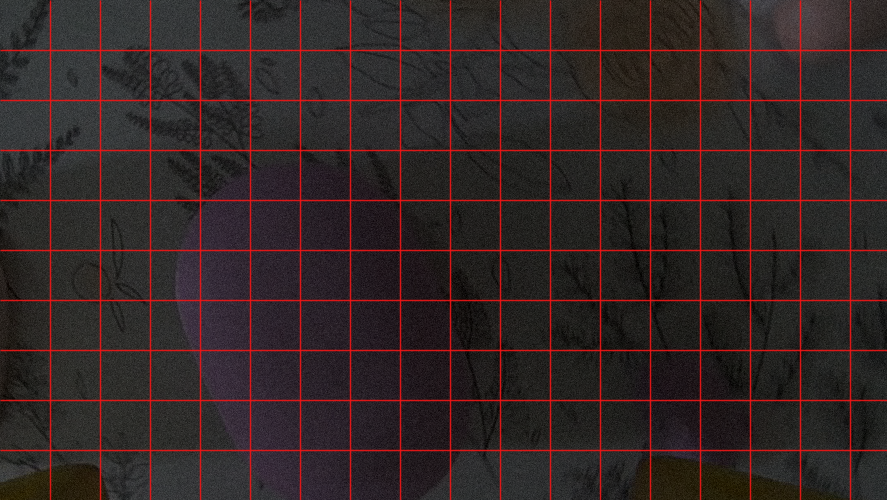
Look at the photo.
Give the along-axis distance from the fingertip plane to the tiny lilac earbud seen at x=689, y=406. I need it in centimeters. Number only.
1.7

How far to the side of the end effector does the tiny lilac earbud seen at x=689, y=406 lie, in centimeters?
5.4 right

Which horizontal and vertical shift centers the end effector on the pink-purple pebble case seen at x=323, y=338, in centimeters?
0.7 left and 1.7 up

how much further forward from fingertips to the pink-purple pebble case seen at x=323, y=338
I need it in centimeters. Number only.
1.5

